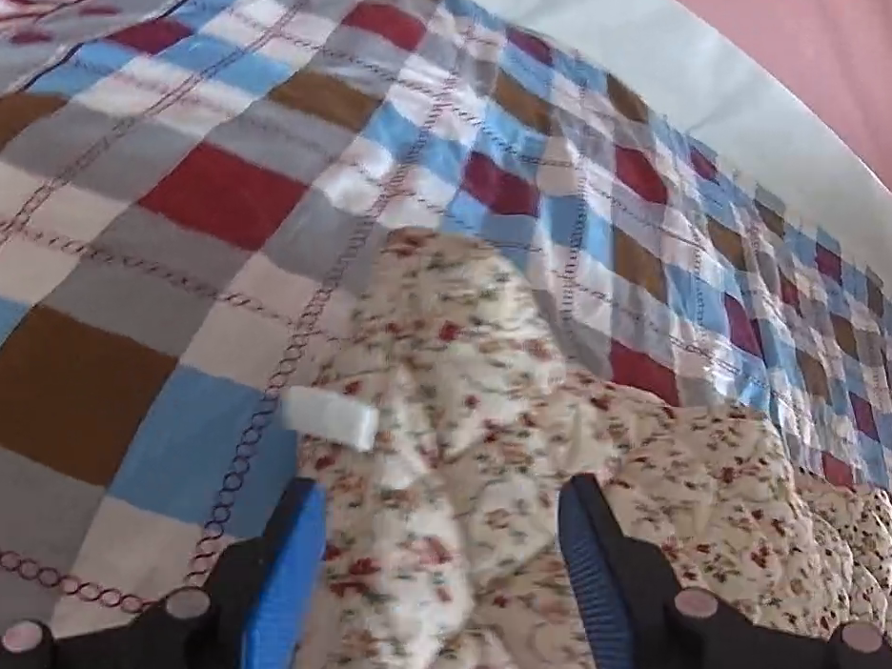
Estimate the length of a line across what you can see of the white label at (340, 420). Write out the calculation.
True span ≈ 3.2 cm
Edge pixels: (280, 406), (377, 429)
Span in pixels = √((377 − 280)² + (429 − 406)²) = 100 px
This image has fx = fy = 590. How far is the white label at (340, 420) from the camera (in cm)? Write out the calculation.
Depth = focal length × true span ÷ span in pixels = 590 × 3.2 ÷ 100 = 18.9 cm
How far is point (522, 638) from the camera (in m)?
0.166
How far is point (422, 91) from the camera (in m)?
0.483
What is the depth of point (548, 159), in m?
0.534
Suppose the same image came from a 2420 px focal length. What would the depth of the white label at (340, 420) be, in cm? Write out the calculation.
Depth = focal length × true span ÷ span in pixels = 2420 × 3.2 ÷ 100 = 77.4 cm
